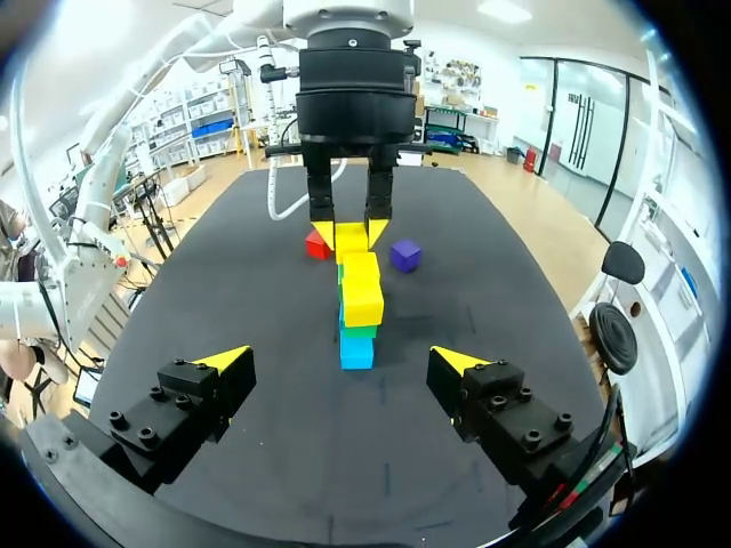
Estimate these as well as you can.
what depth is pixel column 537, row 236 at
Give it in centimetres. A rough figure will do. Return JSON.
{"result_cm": 170}
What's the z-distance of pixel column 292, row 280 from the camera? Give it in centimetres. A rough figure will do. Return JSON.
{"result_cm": 32}
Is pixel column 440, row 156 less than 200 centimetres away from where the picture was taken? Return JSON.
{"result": false}
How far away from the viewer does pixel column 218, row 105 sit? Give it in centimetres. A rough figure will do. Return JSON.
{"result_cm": 304}
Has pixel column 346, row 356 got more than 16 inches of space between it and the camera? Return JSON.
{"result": false}
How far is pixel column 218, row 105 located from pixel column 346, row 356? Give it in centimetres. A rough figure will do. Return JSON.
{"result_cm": 463}
